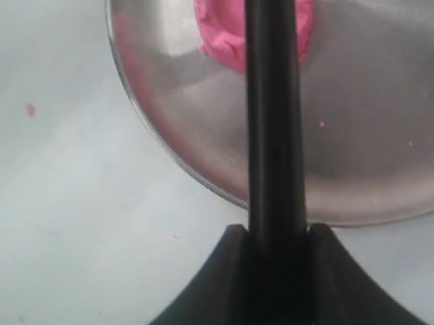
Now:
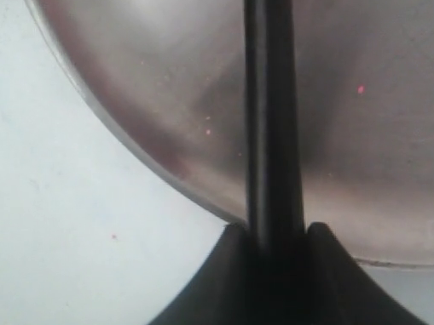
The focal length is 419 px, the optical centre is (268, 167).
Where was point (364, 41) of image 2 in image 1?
[310, 103]
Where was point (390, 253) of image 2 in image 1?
[341, 224]
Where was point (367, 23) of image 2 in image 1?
[310, 93]
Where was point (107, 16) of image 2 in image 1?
[162, 106]
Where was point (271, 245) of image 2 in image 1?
on the gripper
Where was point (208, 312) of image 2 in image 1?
on the gripper
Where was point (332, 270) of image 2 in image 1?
on the gripper
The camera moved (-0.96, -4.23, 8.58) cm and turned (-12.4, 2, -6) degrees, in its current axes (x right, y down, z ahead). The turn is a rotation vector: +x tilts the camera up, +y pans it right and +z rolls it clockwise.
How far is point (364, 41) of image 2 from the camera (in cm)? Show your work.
Match in image 1: (310, 103)
Lens distortion: small
Corrected for the turn = (310, 103) rotated by (12.4, -2, 6) degrees = (309, 10)
Shift in x = 309 - 364 = -55 px
Pixels from centre = 309 - 268 = 41 px
Depth = (focal length * move right - pixels from centre * move ahead) / shift = (419 * (-0.96) - 41 * 8.58) / (-55) = (-402.24 - 351.78) / (-55) = -754.02 / (-55) = 13.7 cm
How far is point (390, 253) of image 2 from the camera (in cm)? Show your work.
Match in image 1: (341, 224)
Lens distortion: small
Corrected for the turn = (341, 224) rotated by (12.4, -2, 6) degrees = (324, 139)
Shift in y = 139 - 253 = -114 px
Pixels from centre = 139 - 167 = -28 px
Depth = (focal length * move down - pixels from centre * move ahead) / shift = (419 * (-4.23) - (-28) * 8.58) / (-114) = (-1772.37 - (-240.24)) / (-114) = -1532.13 / (-114) = 13.4 cm
